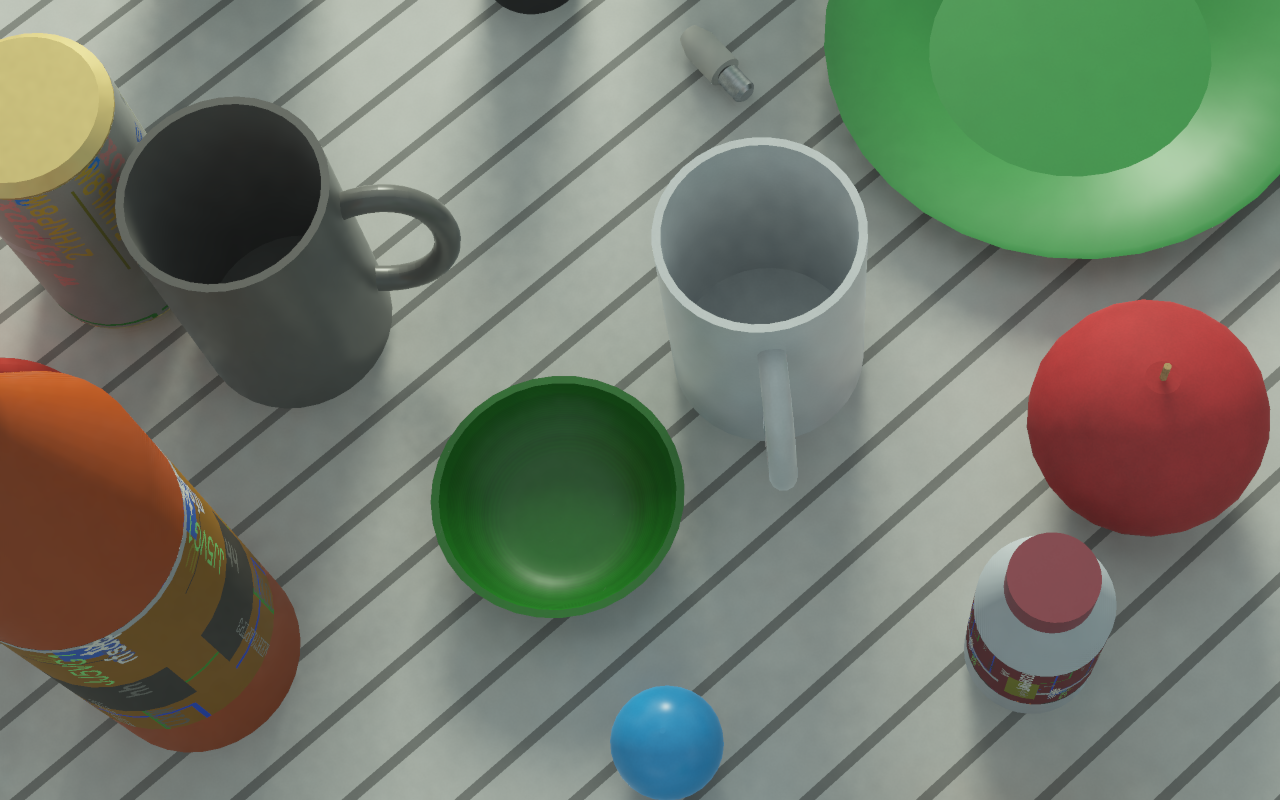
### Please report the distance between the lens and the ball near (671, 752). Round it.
28 inches

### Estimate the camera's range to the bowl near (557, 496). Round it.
31 inches

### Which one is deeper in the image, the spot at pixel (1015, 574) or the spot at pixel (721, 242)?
the spot at pixel (721, 242)

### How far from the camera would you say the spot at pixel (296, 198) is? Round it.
32 inches

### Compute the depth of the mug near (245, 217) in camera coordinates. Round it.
32 inches

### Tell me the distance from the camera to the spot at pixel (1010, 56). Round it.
33 inches

